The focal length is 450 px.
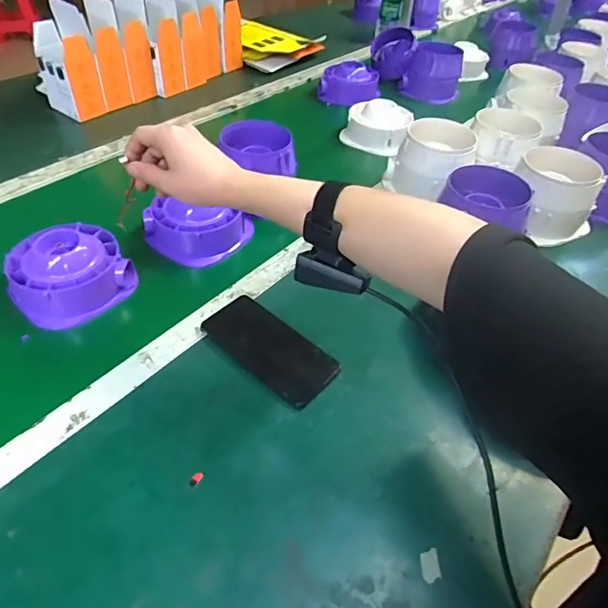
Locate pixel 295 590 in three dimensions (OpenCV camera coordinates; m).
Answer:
(-0.007, 0.227, 0.360)

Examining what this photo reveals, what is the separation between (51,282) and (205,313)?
0.588 feet

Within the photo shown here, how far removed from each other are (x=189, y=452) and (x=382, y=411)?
0.196 metres

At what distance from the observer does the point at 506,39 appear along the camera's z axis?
1.239 m

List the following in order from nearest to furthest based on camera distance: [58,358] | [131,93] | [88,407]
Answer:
[88,407]
[58,358]
[131,93]

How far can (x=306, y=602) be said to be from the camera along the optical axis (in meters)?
0.355

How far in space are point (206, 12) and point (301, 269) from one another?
32.00 inches

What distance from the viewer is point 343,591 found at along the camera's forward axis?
0.361 m

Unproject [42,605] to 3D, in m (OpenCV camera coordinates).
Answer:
(-0.199, 0.228, 0.345)

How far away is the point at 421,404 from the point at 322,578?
19.3cm

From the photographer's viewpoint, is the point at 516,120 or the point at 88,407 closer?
the point at 88,407

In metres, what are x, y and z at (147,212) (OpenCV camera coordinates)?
(-0.219, -0.129, 0.638)

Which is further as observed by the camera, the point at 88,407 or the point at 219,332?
the point at 219,332

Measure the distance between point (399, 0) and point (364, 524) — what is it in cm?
133.4

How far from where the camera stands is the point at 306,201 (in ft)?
1.275

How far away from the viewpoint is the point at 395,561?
1.246 ft

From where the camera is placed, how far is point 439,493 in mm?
421

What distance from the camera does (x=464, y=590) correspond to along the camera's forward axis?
36.3 cm

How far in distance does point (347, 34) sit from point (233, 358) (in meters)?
1.228

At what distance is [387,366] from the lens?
1.661ft

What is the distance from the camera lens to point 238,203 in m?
0.422

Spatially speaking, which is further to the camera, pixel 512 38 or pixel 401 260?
pixel 512 38

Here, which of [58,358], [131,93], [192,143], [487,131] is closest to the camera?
[192,143]
